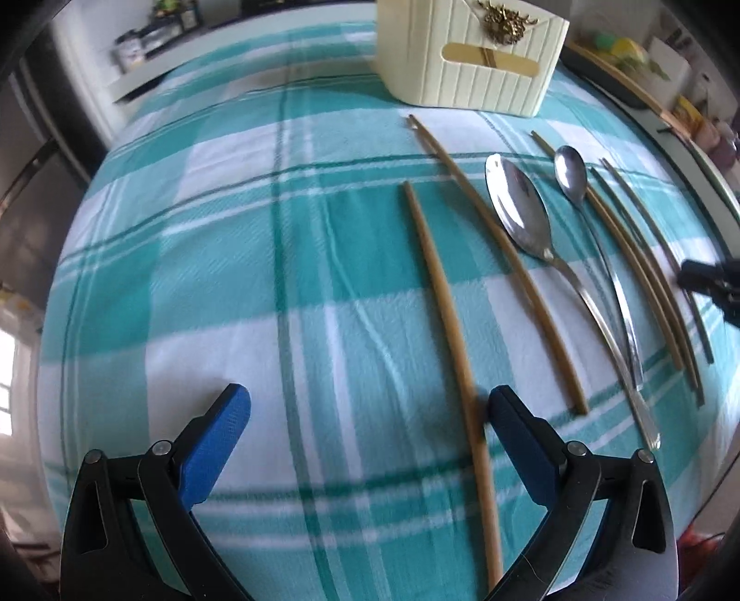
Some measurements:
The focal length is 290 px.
(1) Give me the range from the camera to the point at x=229, y=352. (in centimetres) Roughly is fine. Leave out the unit.
Solution: 12
(2) which one closer to camera, the point at x=277, y=373 or the point at x=210, y=246?
Solution: point at x=277, y=373
(3) Measured from the camera, is the point at x=213, y=219 farther than the point at x=461, y=362? Reply YES or NO.
Solution: YES
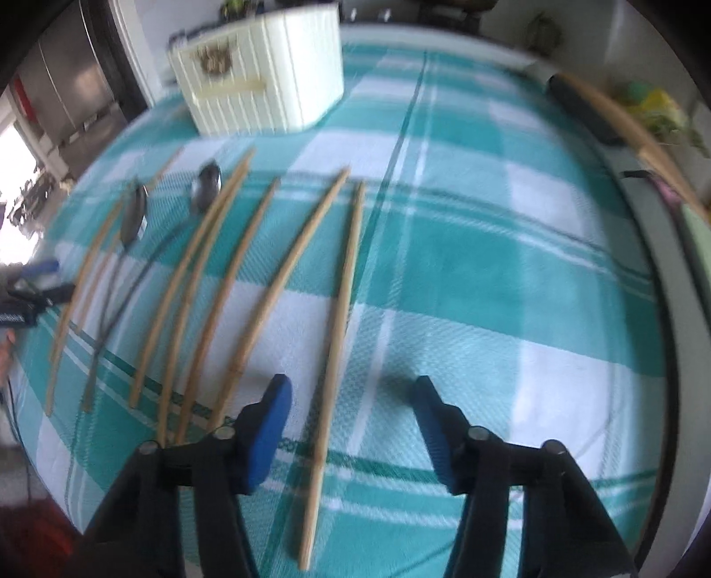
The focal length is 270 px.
(4) Give me the range from the camera to the point at x=361, y=354. (in centimetres) Roughly is fine. Leave out the unit.
Solution: 13
(5) which one closer to camera, the point at x=513, y=163 or the point at x=533, y=383?
Solution: point at x=533, y=383
(6) Measured from the camera, is the point at x=183, y=471 farther than the point at x=254, y=299? Reply YES or NO.
Solution: NO
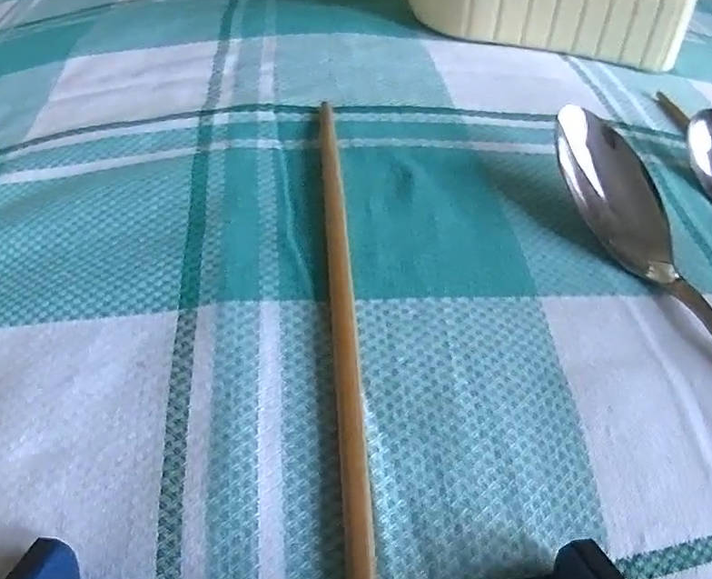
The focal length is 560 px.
(7) Give me the range from the camera to the point at x=112, y=49. (in centimetres) Roughly is fine. Leave out the unit.
Solution: 25
(8) which one closer to camera, the point at x=499, y=162 or the point at x=262, y=569?
Solution: point at x=262, y=569
(9) Measured from the camera, is the point at x=224, y=179 farther than the point at x=77, y=114? Reply YES or NO.
Solution: NO
